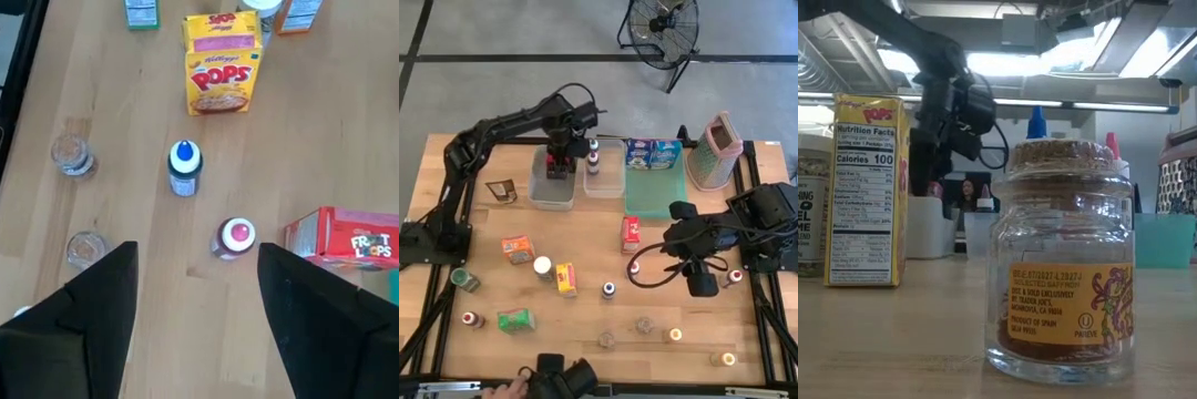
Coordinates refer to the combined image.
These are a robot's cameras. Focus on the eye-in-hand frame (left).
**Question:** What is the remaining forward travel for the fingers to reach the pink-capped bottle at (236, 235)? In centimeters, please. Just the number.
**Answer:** 18.0

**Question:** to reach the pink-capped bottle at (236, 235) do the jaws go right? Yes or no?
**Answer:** yes

